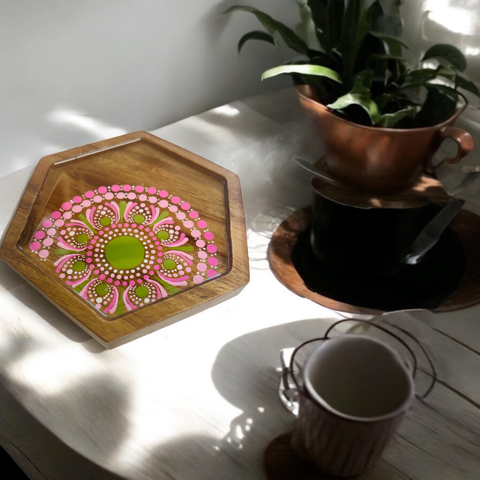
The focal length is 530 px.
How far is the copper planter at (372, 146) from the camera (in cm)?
63.9
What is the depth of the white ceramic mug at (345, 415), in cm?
41.7
